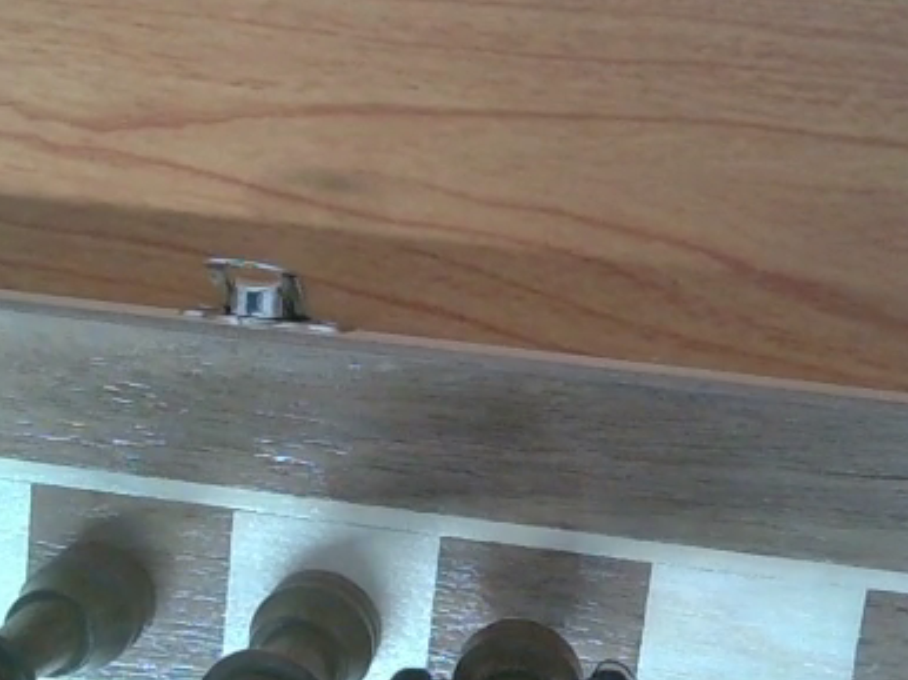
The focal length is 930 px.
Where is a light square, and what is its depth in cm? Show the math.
Pixel: (746, 657)
Edges: (640, 651), (850, 679)
Size in the image = sqrt((850 - 640)^2 + (679 - 651)^2) = 212 px
True size: about 3.1 cm
Distance = focal length * true size / size in the image = 930 * 3.1 / 212 = 13.6 cm
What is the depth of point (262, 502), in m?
0.134
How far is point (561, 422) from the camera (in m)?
0.131
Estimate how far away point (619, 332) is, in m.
0.153
